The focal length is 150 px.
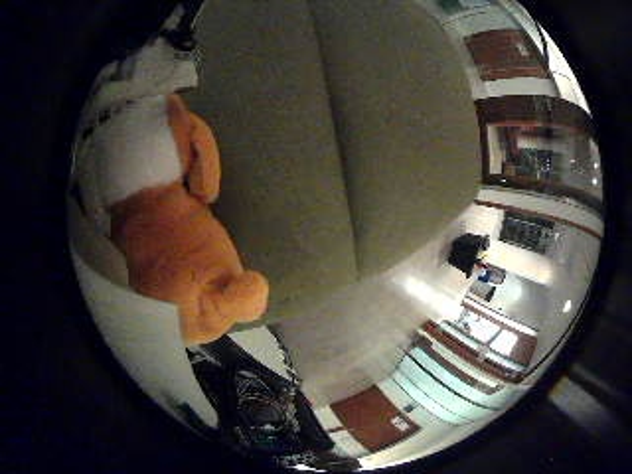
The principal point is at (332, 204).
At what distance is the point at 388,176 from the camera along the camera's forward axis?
0.178m

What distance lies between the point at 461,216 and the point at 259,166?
1.839 m

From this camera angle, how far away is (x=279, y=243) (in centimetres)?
13.6

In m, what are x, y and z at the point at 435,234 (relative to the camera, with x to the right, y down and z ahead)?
(0.208, 0.069, 0.267)

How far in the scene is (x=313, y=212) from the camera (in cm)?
14.5

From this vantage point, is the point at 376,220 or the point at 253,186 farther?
the point at 376,220

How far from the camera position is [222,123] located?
95 millimetres

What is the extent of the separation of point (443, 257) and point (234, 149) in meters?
1.784

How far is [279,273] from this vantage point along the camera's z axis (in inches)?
5.52

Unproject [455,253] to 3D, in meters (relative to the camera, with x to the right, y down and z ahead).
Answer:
(1.317, 0.581, 1.282)

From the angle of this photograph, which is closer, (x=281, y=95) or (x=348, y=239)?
(x=281, y=95)

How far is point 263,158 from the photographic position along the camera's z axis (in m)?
0.117

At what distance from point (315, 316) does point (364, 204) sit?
0.884 metres

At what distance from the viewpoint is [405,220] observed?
20.9cm

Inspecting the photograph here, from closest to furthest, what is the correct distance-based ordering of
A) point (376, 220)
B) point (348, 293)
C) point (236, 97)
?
point (236, 97) < point (376, 220) < point (348, 293)

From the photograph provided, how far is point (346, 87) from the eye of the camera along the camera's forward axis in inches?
5.32

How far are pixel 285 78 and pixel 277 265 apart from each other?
7.24 inches

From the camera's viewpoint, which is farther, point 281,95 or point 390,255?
point 390,255

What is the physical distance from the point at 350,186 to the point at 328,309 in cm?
88.4

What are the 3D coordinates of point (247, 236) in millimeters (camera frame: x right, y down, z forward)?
(-80, 32, 121)

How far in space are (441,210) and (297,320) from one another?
0.891m

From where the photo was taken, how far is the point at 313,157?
13.6 cm

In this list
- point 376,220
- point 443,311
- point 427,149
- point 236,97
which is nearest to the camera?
point 236,97
